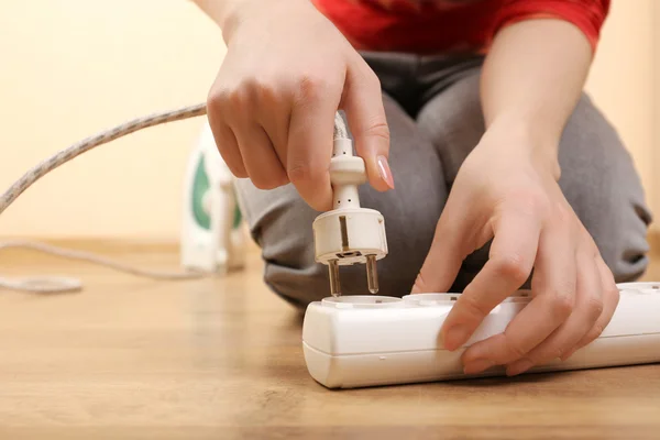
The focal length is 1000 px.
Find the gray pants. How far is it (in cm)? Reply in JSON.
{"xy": [431, 175], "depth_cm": 86.2}
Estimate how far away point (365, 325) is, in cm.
62.7
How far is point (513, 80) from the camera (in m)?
0.778
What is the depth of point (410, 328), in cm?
63.3
